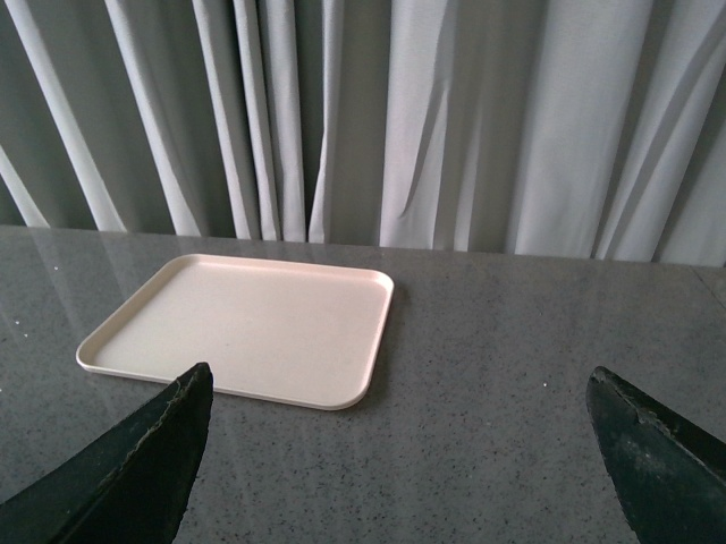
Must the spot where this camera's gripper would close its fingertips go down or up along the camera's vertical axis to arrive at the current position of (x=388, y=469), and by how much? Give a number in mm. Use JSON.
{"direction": "down", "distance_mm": 127}

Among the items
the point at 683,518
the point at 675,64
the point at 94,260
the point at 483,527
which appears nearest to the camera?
the point at 683,518

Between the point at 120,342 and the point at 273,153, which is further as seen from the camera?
the point at 273,153

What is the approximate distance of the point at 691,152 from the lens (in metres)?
0.499

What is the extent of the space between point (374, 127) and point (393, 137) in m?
0.045

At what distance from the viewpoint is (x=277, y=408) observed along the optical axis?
403 mm

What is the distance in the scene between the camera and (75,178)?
707 millimetres

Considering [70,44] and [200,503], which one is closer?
[200,503]

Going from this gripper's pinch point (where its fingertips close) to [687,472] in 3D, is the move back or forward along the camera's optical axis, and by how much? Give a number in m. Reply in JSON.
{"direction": "back", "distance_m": 0.028}

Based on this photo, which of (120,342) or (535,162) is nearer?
(120,342)

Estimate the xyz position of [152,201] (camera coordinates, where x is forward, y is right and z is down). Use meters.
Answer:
(0.702, -0.329, -0.119)

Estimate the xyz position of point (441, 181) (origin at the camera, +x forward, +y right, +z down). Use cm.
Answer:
(56.4, 9.8, -11.9)

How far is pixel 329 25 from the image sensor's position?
0.486 metres

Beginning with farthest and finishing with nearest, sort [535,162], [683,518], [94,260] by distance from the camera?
[94,260], [535,162], [683,518]

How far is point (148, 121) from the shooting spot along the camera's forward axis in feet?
1.932

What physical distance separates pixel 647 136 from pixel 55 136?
796 mm

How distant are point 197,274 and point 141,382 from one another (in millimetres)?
196

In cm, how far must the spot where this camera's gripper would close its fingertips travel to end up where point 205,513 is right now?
29.2

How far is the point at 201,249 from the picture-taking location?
0.660 meters

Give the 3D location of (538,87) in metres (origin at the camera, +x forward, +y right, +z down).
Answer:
(0.509, 0.198, -0.216)

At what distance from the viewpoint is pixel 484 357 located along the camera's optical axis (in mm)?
453

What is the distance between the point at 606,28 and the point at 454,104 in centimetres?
16.0

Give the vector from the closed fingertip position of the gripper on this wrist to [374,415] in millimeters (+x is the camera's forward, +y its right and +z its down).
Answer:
(294, 2, 98)

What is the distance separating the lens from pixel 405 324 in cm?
50.0

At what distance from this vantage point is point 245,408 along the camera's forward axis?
1.323 ft

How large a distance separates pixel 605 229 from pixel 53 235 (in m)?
0.811

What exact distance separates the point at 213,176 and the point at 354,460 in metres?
0.474
